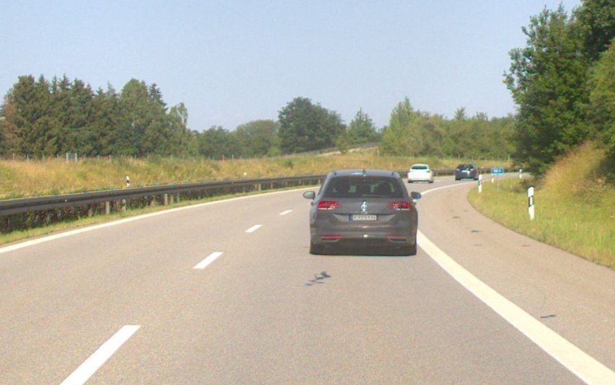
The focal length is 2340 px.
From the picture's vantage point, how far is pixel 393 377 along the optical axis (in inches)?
654

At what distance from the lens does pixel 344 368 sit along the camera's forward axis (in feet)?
57.3

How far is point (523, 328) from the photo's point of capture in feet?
71.1

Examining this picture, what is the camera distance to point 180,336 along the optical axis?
2016cm

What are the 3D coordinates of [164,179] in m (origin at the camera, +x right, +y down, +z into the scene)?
(-4.61, -0.42, 75.49)

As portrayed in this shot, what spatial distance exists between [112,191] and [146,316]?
38.2 meters

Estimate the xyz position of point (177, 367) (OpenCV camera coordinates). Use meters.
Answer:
(-0.97, 1.29, 17.40)

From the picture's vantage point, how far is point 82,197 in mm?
56301

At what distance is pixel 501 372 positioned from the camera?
56.7ft

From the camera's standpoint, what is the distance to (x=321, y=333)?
2088cm

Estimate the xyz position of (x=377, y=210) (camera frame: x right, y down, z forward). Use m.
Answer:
(1.09, 0.27, 36.60)

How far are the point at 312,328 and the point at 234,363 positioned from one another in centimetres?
368

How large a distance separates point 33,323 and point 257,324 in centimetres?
209

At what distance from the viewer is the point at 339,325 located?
21988mm

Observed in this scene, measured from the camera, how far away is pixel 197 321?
2220 cm

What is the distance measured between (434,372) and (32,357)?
10.4 ft
